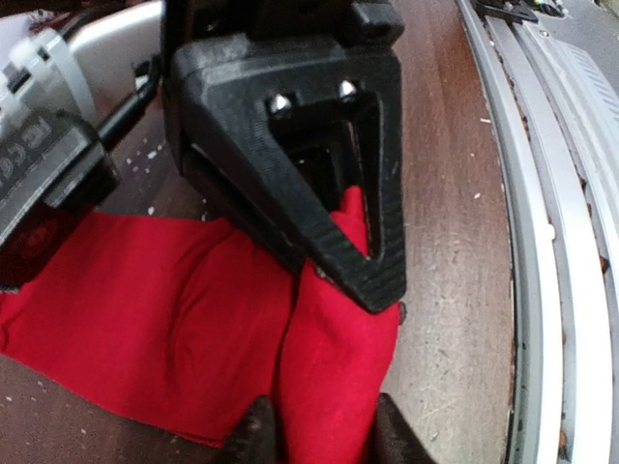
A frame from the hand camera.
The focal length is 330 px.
The surface at (145, 445) is how far from the camera?
9.3 cm
The surface at (266, 42) is how far from the camera?
7.0 cm
The surface at (141, 186) is how far from the camera?
15.2 cm
